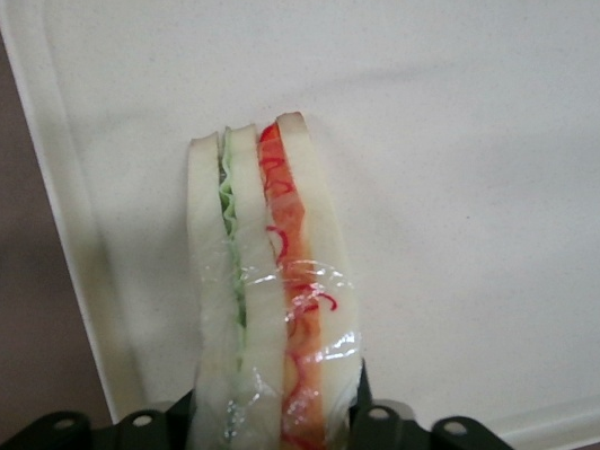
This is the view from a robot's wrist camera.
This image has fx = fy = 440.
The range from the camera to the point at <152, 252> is 19.3cm.
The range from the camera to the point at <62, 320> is 19.6cm.
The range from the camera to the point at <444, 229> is 20.5cm.
